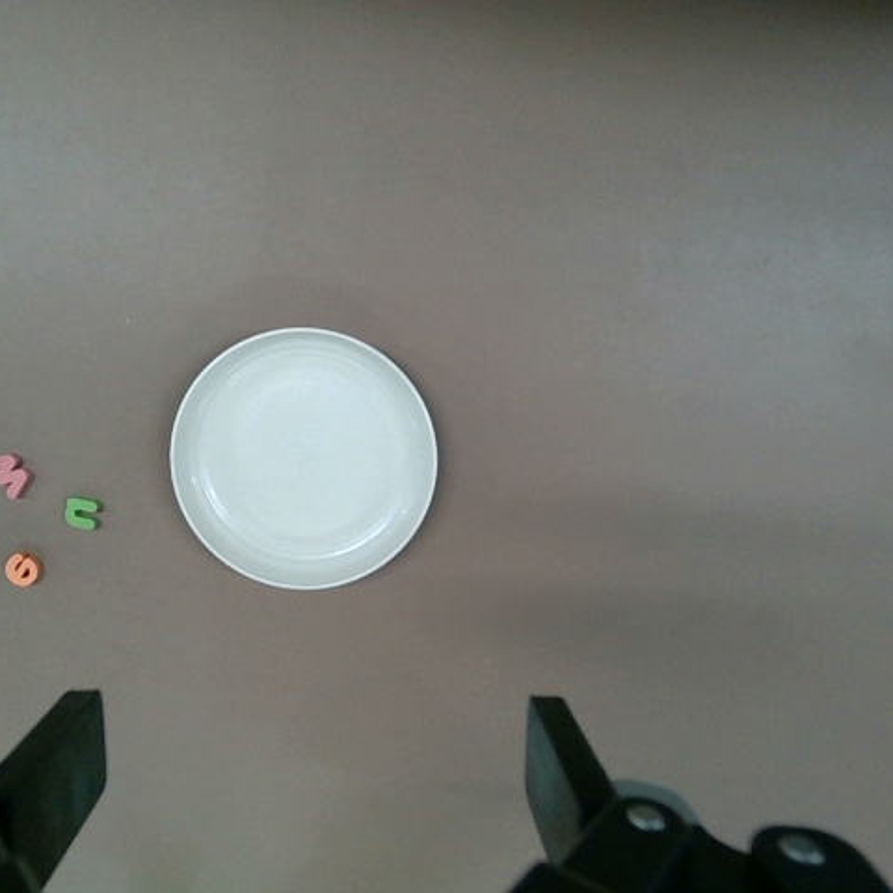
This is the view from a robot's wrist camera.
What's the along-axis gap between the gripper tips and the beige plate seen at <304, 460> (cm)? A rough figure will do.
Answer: About 40 centimeters along the axis.
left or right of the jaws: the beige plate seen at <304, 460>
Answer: It's left for the beige plate seen at <304, 460>.
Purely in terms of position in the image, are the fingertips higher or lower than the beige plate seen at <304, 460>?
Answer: The fingertips are lower in the image.
